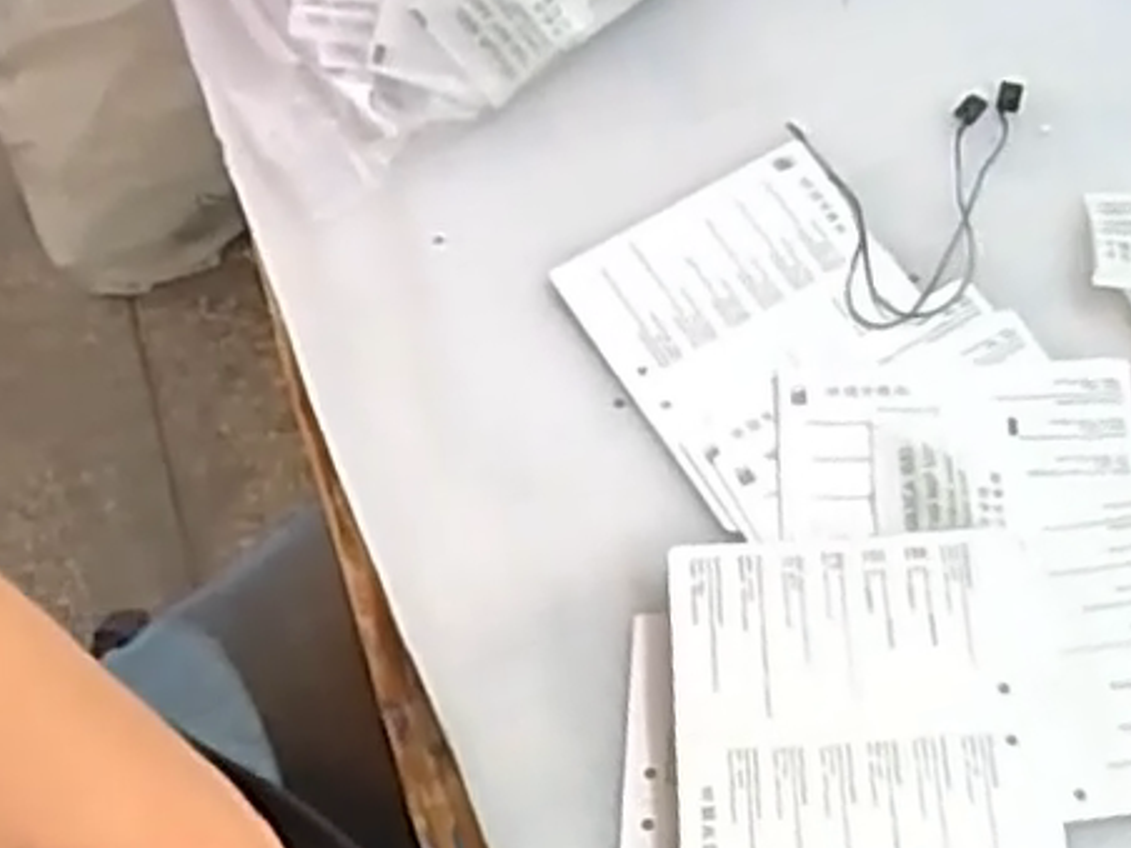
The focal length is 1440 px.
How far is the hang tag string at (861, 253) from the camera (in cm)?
44.4
